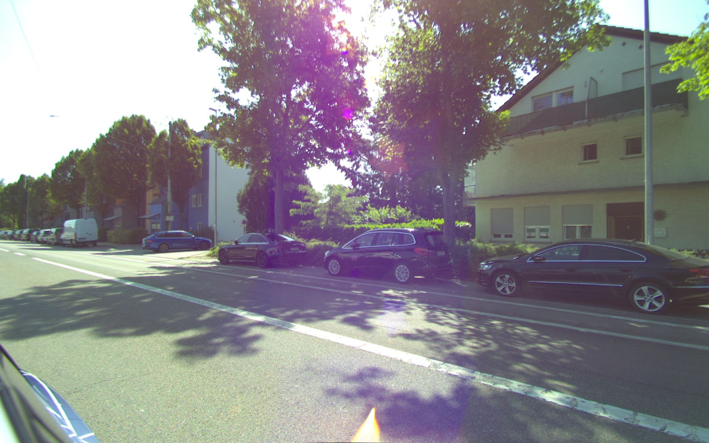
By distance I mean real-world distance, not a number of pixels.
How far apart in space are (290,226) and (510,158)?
46.9 ft

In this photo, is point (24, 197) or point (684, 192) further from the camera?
point (24, 197)

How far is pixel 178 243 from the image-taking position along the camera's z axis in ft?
87.0

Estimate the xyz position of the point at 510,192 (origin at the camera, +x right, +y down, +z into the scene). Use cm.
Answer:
(845, -141, 1923)

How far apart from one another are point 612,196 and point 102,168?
139 ft

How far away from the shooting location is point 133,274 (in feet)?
40.5

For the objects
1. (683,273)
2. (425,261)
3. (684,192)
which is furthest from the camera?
(684,192)

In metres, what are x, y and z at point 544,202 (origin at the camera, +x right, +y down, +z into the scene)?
(9.51, -0.82, 17.96)

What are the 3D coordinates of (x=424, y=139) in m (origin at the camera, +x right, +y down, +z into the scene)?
(2.54, -2.66, 12.50)

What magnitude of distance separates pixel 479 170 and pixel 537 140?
3.34 m

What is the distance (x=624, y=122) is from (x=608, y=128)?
834mm

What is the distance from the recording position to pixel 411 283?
1069cm

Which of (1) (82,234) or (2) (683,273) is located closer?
(2) (683,273)

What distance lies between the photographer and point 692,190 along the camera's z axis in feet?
45.7

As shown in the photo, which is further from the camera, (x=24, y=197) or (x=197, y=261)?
(x=24, y=197)

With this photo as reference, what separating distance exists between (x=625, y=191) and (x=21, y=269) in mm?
23821

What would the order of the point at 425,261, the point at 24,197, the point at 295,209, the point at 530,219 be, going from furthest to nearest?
1. the point at 24,197
2. the point at 295,209
3. the point at 530,219
4. the point at 425,261

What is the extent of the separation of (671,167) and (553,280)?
10.7 m

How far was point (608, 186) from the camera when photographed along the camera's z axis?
16.0 m

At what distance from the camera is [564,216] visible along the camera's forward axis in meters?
17.3

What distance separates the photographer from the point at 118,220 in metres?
43.7

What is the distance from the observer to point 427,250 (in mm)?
10543

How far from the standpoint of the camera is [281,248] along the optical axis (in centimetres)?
1498
